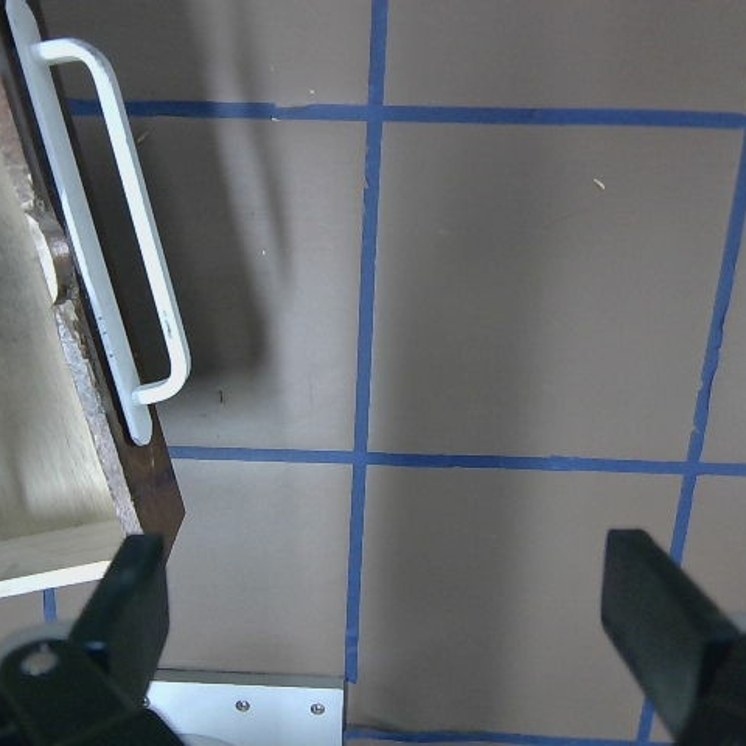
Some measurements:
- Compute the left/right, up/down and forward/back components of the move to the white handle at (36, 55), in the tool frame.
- left 5.7in; up 5.6in; forward 7.5in
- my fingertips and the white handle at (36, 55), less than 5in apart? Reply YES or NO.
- NO
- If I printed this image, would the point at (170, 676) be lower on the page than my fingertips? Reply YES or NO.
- YES
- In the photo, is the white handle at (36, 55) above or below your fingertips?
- above
